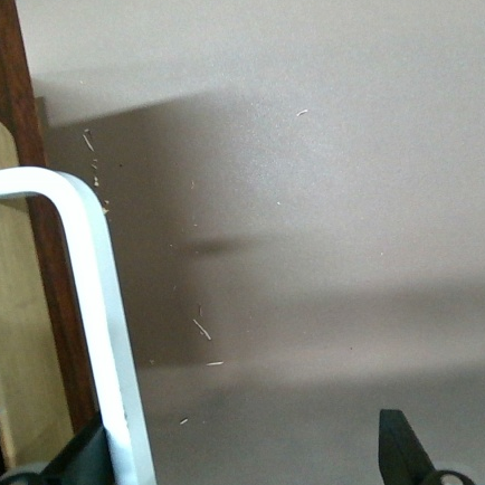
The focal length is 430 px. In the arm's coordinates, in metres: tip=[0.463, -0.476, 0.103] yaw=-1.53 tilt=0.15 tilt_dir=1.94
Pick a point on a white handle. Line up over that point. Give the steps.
White handle: at (76, 201)
Where the gripper would land: (288, 331)
Offset right in the picture: about -0.042 m
Offset up in the picture: about 0.083 m
Picture right, in the arm's axes = (cos(yaw), sin(yaw)) = (cos(-1.53), sin(-1.53)) = (0.041, -0.999)
Picture up, in the arm's axes = (-sin(yaw), cos(yaw)) = (0.999, 0.041)
Move = offset right * picture right + offset up * picture up = -0.042 * (0.041, -0.999) + 0.083 * (0.999, 0.041) = (0.081, 0.045) m
Target = tip + move = (0.463, -0.476) + (0.081, 0.045) = (0.544, -0.431) m
Distance to move = sqrt(0.081^2 + 0.045^2) = 0.093 m
Lined up to begin with (within 0.02 m)? 0.093 >= 0.02, so no
